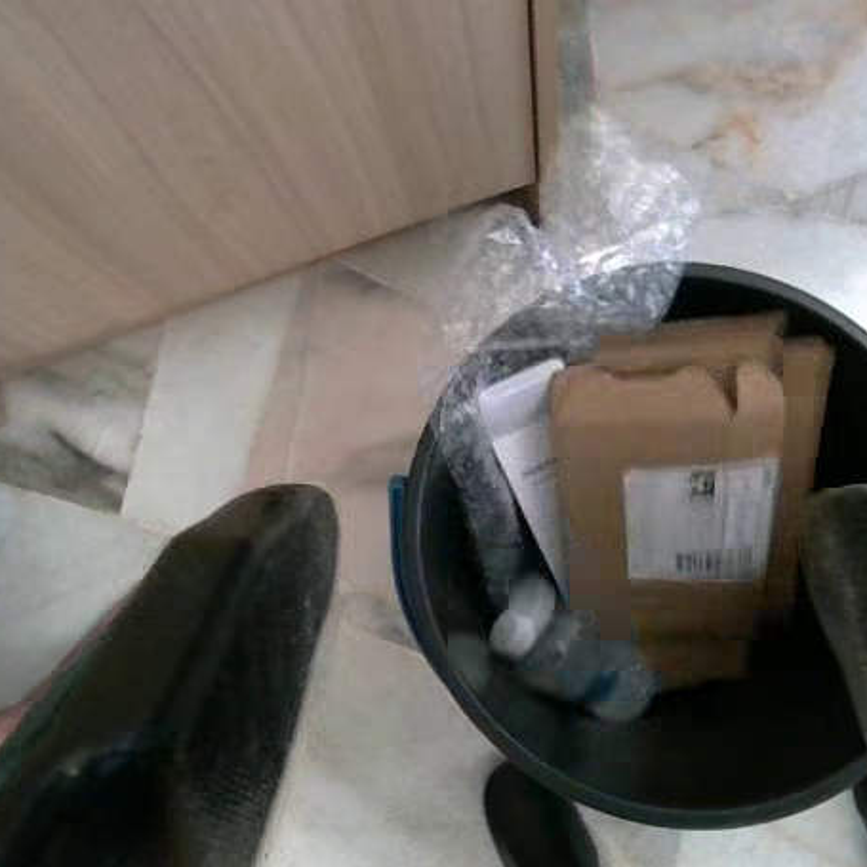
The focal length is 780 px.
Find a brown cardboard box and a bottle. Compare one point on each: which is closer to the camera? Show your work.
Brown cardboard box: at (664, 452), depth ≈ 45.0 cm
Bottle: at (561, 658), depth ≈ 53.5 cm
Compare the depths: 45.0 < 53.5
Closer to the camera: brown cardboard box
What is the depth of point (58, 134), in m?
0.454
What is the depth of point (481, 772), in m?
0.646
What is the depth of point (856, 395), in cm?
43.6
